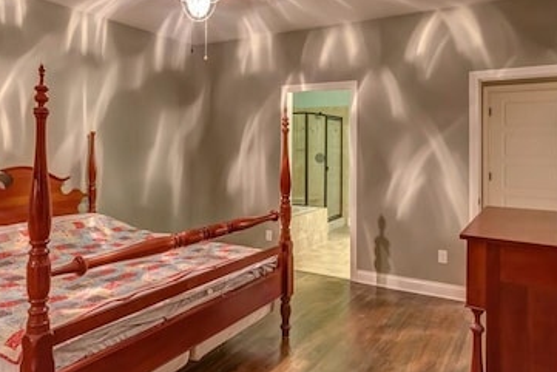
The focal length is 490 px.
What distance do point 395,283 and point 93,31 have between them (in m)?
3.75

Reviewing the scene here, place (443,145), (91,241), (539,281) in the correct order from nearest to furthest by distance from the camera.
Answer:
1. (539,281)
2. (91,241)
3. (443,145)

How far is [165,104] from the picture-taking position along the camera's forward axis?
538 centimetres

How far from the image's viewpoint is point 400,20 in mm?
4617

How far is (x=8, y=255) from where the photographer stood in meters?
3.24

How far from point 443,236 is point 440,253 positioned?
158 millimetres

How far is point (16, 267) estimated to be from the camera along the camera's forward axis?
2.98 m

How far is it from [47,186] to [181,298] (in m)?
1.04

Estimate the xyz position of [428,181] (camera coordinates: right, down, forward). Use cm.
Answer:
(134, -6, 463)

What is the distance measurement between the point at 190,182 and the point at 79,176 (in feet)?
5.31

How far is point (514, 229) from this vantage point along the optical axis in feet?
7.09

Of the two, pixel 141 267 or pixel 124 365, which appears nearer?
pixel 124 365

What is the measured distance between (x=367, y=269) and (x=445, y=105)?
172 centimetres

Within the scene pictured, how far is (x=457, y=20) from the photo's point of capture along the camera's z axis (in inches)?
173

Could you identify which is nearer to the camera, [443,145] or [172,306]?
[172,306]

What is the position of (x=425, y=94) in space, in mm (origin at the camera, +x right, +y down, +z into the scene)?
(1328, -851, 4576)

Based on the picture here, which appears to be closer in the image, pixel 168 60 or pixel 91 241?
pixel 91 241

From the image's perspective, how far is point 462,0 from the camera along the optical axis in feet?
13.7

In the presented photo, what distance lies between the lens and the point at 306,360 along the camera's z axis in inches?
128

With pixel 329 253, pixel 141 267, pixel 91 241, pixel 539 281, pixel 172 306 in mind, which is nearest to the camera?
pixel 539 281

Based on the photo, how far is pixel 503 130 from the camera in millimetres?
4636

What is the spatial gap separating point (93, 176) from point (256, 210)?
1894mm

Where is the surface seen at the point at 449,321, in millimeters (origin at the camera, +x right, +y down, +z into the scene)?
(1295, 1025, 4037)
